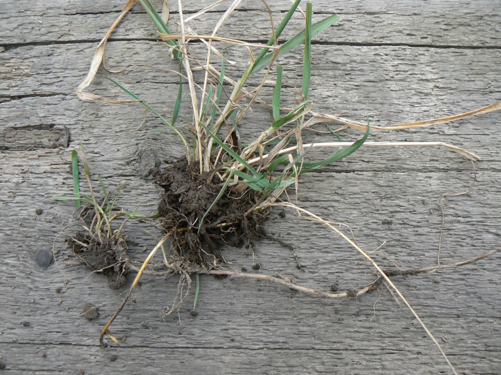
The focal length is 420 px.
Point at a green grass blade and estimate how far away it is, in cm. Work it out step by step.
Location: (306, 53)
Edges: (304, 99), (308, 2)
Apparent size = √((308 - 304)² + (99 - 2)²) = 97 px
Real size ≈ 5.3 cm
Distance = focal length · real size / apparent size = 420 · 5.3 / 97 = 22.9 cm
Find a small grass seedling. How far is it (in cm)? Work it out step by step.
Location: (100, 226)
Edges: (79, 148), (117, 288)
Apparent size = √((117 - 79)² + (288 - 148)²) = 145 px
Real size ≈ 8.8 cm
Distance = focal length · real size / apparent size = 420 · 8.8 / 145 = 25.5 cm
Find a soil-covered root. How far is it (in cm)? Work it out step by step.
Location: (194, 208)
Edges: (155, 176), (253, 246)
Apparent size = √((253 - 155)² + (246 - 176)²) = 120 px
Real size ≈ 7.1 cm
Distance = focal length · real size / apparent size = 420 · 7.1 / 120 = 24.9 cm
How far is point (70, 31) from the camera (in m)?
0.275
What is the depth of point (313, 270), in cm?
26.0
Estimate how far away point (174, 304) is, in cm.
25.5
